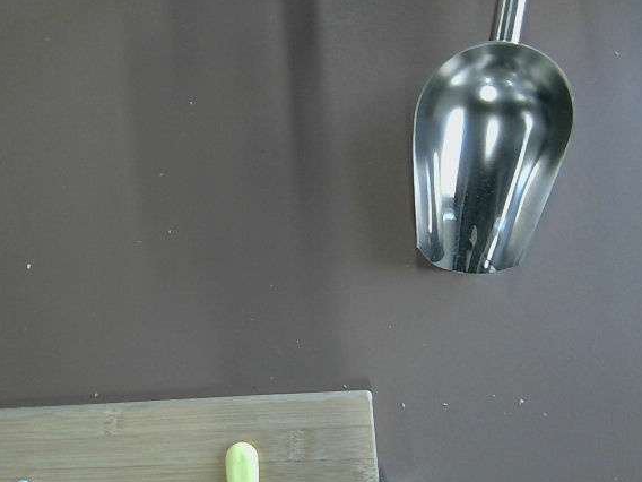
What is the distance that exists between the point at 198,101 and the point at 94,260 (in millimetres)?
142

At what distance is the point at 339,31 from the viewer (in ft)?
1.231

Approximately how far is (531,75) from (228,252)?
0.233m

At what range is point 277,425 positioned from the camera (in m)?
0.357

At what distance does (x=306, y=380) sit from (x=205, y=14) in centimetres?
27.7

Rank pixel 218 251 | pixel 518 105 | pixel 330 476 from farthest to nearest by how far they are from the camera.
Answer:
pixel 218 251, pixel 330 476, pixel 518 105

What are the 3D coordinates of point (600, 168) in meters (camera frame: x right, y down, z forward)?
(0.189, -0.049, 0.353)

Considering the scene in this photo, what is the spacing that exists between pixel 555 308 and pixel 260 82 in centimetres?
26.1

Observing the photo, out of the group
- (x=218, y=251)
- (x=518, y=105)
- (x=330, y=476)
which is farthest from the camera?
(x=218, y=251)

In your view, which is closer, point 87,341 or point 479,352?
point 479,352

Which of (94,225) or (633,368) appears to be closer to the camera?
(633,368)

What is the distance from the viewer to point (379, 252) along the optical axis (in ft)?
1.208

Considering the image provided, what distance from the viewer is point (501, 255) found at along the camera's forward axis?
34.1 centimetres

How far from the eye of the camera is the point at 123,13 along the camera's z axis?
1.290ft

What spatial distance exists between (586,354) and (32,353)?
400 mm

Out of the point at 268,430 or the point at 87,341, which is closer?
the point at 268,430

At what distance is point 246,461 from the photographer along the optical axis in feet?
1.149

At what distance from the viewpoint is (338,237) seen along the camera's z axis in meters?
0.372

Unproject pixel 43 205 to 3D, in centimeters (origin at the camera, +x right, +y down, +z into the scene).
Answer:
(-21.0, -2.7, 39.7)

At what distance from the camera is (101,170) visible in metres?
0.392

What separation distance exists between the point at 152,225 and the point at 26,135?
0.122 m

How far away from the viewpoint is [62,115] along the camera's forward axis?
397 millimetres

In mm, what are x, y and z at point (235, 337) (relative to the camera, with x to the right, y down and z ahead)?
(-62, 70, 378)
